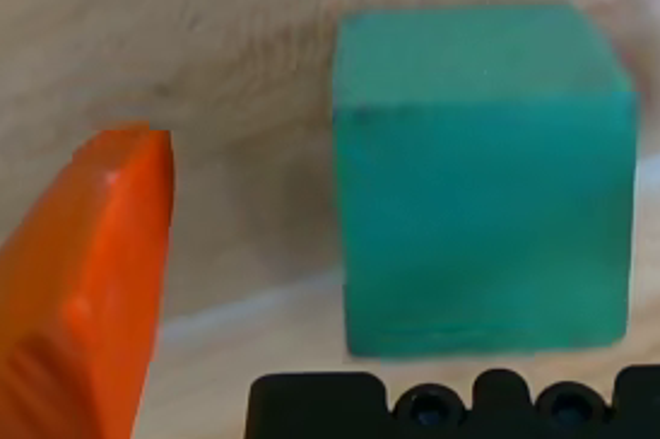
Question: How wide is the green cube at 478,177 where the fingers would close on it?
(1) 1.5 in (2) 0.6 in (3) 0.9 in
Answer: 1

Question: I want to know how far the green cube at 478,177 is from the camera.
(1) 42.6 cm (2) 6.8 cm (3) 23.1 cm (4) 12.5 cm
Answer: 4

